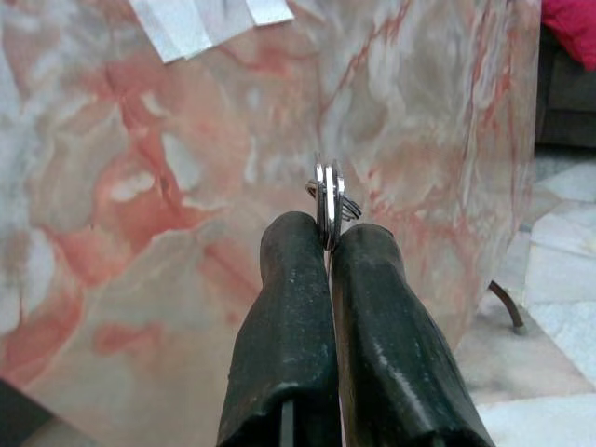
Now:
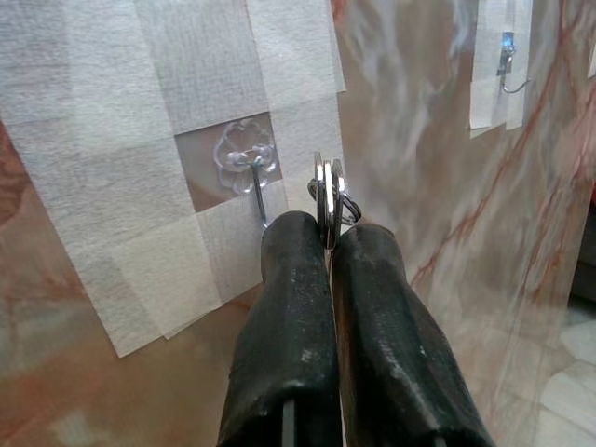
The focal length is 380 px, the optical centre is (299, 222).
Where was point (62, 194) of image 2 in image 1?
out of view
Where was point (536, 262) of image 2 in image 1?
[479, 77]
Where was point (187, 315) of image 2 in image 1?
[193, 47]
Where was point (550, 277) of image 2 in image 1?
[501, 97]
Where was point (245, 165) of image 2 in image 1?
out of view
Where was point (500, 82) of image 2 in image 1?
out of view
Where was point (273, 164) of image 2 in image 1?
out of view
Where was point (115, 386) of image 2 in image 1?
[163, 83]
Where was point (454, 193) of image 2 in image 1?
out of view
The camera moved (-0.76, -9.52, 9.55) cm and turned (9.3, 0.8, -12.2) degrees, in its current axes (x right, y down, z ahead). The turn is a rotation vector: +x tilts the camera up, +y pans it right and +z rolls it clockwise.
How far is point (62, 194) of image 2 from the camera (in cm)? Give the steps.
In image 1: out of view, so can't triangulate
Depth ≈ 8.4 cm
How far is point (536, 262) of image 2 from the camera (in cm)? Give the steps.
In image 1: (479, 77)
Lens distortion: small
Corrected for the turn = (479, 77) rotated by (-9.3, -0.8, 12.2) degrees = (485, 182)
Parallax in y = 182 - 262 = -80 px
Pixels from centre = 182 - 222 = -40 px
Depth = (focal length × move down - pixels from centre × move ahead) / parallax = (380 × (-9.52) - (-40) × 9.55) / (-80) = (-3617.6 - (-382)) / (-80) = -3235.6 / (-80) = 40.4 cm
